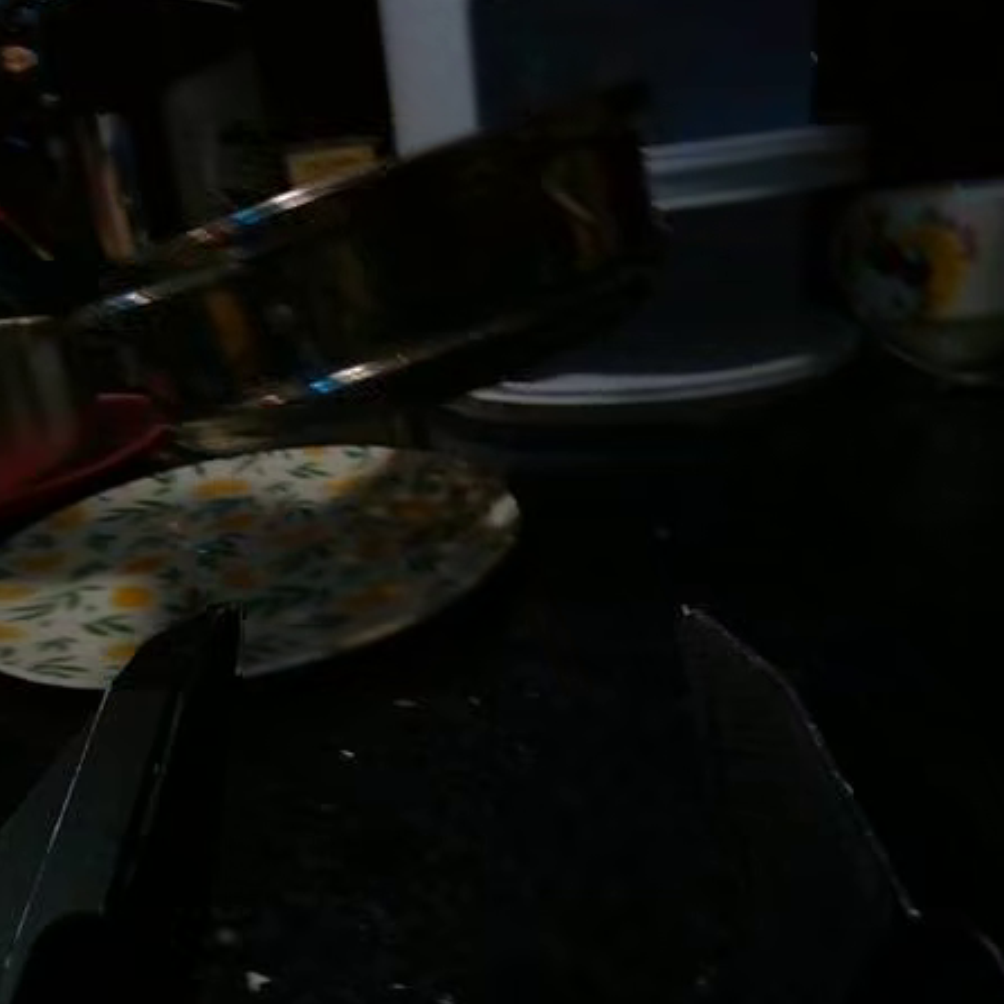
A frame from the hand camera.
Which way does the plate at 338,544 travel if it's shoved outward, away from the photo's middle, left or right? left
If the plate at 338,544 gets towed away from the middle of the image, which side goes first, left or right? left
